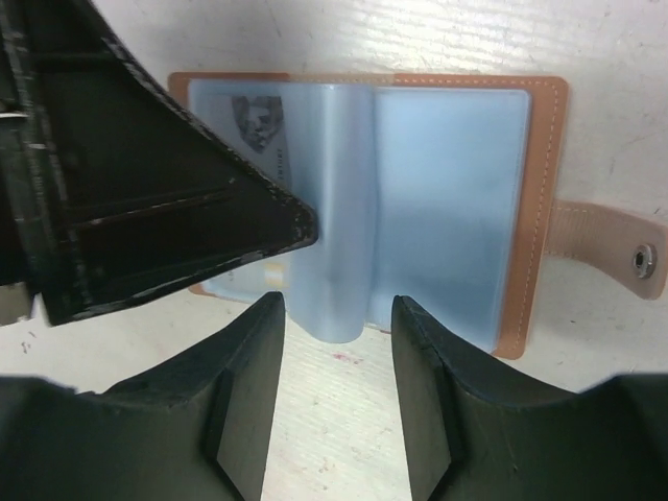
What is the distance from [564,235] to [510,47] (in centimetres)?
6.9

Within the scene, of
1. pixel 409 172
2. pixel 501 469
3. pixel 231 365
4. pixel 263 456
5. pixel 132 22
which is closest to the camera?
pixel 501 469

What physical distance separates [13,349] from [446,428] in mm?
340

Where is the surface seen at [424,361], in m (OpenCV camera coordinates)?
(0.018, 0.022, 0.088)

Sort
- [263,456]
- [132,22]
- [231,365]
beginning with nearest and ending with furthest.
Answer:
[231,365]
[263,456]
[132,22]

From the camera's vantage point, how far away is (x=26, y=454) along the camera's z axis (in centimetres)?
3.3

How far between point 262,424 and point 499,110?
5.00 inches

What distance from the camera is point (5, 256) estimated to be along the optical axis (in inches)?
4.14

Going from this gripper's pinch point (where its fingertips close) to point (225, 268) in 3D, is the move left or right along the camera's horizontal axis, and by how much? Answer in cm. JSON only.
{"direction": "left", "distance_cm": 3.5}

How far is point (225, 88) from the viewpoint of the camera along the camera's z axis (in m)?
0.190

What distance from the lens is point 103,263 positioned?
121 millimetres

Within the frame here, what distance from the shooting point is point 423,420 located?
0.089 m

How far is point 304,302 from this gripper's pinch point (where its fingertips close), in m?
0.042

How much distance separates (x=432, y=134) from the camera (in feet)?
0.544

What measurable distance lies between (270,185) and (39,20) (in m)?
0.073

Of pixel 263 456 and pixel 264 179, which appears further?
pixel 264 179

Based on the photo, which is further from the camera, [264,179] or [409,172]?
[409,172]

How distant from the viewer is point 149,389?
71mm

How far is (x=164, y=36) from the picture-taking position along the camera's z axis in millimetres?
199

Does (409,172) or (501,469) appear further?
(409,172)

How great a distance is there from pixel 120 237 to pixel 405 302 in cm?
8.2

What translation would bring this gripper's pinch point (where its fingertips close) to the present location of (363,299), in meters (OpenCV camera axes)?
(0.012, 0.002, 0.037)

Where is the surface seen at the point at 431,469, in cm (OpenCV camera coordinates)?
(1.8, 4.0, 8.1)

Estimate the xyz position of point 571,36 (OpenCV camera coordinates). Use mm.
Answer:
(78, -70, 145)

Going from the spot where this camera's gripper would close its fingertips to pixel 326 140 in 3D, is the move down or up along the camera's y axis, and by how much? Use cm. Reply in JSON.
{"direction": "up", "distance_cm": 5.8}

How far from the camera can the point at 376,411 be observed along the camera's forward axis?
0.708ft

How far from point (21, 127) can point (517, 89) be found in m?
0.146
